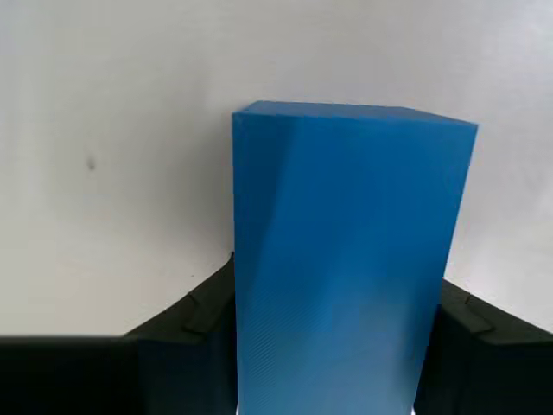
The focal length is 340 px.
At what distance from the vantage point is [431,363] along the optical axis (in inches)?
2.79

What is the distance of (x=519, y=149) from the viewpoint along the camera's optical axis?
0.128m

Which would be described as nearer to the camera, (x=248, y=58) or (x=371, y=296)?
(x=371, y=296)

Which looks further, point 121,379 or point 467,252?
point 467,252

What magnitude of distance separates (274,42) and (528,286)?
145mm

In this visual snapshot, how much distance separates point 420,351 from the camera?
7.2 centimetres

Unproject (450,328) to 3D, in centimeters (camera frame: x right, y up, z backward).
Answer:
(3.3, -2.3, -6.4)

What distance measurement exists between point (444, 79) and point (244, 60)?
74 mm

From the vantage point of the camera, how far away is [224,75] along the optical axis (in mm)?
128

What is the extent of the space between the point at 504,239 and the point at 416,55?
0.271 ft

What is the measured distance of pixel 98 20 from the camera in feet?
0.414

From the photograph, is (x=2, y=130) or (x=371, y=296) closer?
(x=371, y=296)

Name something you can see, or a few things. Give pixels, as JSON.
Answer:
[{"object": "blue block", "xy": [346, 259]}]

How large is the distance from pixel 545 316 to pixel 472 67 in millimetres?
113

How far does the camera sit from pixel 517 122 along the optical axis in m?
0.125

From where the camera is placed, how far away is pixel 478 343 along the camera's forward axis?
0.184 feet

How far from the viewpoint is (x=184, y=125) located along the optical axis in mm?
135

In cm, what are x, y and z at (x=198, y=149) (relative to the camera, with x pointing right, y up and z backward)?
(-3.2, 2.3, -13.7)
